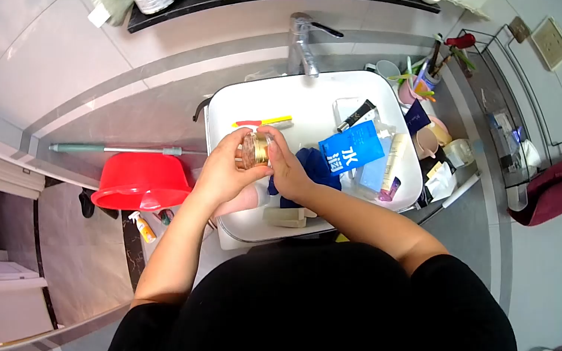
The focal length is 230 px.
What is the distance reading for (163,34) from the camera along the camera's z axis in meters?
0.39

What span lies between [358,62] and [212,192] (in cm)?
62.4

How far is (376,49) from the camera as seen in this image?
599 millimetres

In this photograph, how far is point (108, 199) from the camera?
1010 millimetres

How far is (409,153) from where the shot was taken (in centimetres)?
51.7

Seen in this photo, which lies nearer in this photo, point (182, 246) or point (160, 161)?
point (182, 246)

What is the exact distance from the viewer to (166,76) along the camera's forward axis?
532mm

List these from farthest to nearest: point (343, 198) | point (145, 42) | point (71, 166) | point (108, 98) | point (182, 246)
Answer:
point (71, 166) → point (108, 98) → point (145, 42) → point (343, 198) → point (182, 246)

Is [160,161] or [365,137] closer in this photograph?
[365,137]

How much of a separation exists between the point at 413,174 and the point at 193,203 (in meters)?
0.50

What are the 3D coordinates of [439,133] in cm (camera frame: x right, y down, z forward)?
(53.0, -13.7, 62.6)

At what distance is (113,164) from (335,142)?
95.7 centimetres

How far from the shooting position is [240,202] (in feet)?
1.56

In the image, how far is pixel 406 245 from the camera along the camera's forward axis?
27.8 centimetres

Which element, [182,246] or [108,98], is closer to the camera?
[182,246]

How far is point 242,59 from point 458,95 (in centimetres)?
67.5

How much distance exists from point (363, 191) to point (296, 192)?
0.25 metres

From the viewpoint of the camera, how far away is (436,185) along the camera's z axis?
55.1cm

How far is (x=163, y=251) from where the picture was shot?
11.71 inches

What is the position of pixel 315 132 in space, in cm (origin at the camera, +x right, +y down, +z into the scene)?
(9.4, -11.7, 61.7)

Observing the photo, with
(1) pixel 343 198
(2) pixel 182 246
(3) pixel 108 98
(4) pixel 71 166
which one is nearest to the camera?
(2) pixel 182 246

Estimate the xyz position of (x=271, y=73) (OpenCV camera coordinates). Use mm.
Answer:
(-25, -293, 614)

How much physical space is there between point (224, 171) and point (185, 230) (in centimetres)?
10.4
